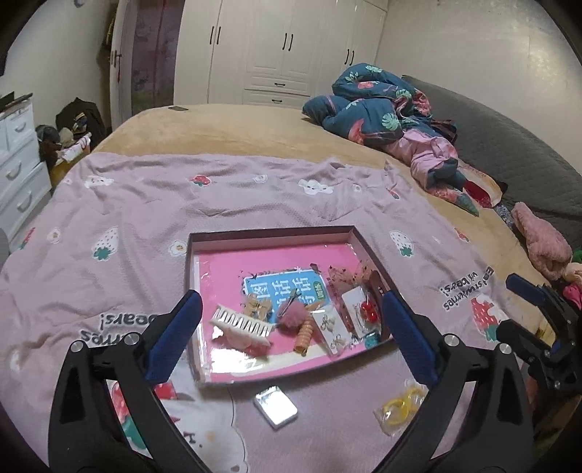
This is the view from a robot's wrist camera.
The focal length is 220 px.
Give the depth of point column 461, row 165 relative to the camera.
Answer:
Approximately 115.2 cm.
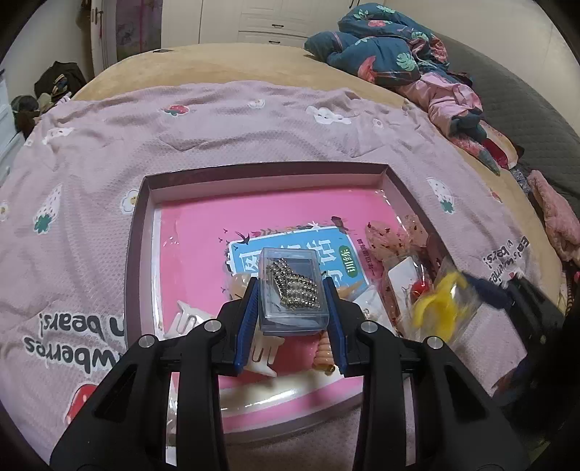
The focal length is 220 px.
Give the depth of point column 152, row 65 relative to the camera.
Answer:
Approximately 58.0 cm.
